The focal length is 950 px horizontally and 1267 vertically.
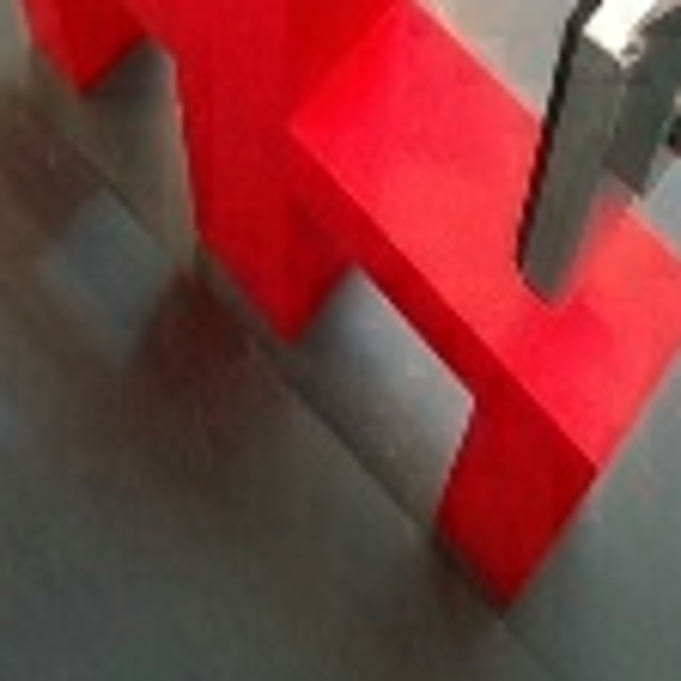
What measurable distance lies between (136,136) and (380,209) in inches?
4.05

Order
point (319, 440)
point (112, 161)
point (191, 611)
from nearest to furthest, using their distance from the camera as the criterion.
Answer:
point (191, 611) → point (319, 440) → point (112, 161)

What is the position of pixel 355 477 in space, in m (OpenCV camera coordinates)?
(0.003, 0.020, 0.194)

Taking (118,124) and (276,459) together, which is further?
(118,124)

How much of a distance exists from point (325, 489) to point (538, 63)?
110 mm

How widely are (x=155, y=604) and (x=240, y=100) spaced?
0.216 feet

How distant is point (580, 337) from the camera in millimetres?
145

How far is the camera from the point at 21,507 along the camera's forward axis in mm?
139

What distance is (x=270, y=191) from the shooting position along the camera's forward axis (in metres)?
0.177

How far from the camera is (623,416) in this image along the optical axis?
14.2 cm

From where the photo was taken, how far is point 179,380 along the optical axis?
0.593 feet

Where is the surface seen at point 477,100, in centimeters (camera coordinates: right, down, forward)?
(2.3, -3.0, 15.8)

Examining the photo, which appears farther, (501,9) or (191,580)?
(501,9)

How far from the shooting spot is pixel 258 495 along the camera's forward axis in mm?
173

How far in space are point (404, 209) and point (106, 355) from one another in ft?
0.199

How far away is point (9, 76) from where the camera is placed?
0.778 ft

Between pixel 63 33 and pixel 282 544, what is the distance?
0.371 ft

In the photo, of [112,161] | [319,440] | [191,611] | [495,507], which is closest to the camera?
[191,611]

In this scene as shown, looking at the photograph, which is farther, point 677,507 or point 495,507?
point 677,507

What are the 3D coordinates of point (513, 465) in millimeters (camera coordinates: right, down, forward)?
(28, 15, 160)

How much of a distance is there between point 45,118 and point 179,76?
0.225 feet

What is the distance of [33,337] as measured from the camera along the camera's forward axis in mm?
165

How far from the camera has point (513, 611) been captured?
202mm
